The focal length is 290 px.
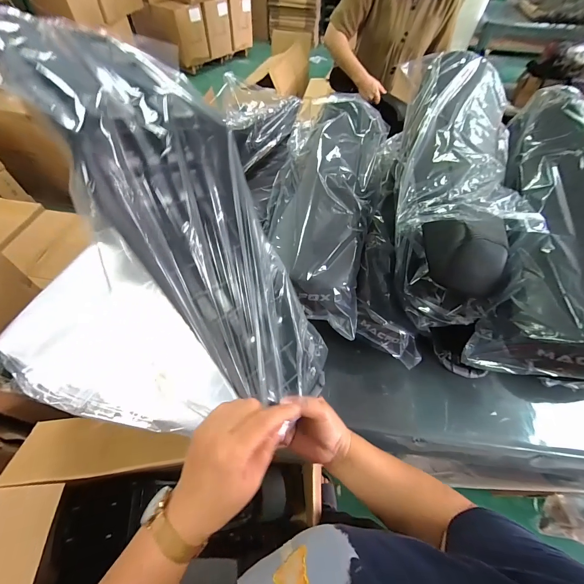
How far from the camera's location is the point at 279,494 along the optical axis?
3.355 ft

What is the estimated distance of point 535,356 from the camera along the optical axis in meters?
0.438

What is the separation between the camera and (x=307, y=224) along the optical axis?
0.526m

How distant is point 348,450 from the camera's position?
1.242ft

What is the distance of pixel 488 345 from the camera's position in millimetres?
489

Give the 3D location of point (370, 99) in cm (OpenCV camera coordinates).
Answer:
(32.6, -79.6, 119.7)

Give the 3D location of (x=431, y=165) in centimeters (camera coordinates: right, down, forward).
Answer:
(25.8, -23.3, 53.6)

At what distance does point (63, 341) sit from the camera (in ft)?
2.208

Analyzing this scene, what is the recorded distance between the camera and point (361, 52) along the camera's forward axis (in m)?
1.183

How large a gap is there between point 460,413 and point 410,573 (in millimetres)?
650

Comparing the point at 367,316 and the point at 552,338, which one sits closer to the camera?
the point at 552,338

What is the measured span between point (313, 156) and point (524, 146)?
0.439 meters

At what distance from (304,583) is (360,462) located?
15.4 centimetres

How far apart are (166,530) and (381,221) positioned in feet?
2.162

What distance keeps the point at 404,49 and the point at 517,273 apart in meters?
1.116

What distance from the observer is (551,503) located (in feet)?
2.658

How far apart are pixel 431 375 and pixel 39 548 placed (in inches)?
40.91

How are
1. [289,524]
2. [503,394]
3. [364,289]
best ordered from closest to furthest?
1. [364,289]
2. [503,394]
3. [289,524]

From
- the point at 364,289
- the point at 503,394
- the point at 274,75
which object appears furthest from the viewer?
the point at 274,75

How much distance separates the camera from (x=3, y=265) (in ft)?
2.814

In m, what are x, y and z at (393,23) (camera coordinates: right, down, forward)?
(0.376, -0.999, 1.077)

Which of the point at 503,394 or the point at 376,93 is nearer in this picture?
the point at 503,394

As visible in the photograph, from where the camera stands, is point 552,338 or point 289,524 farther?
point 289,524
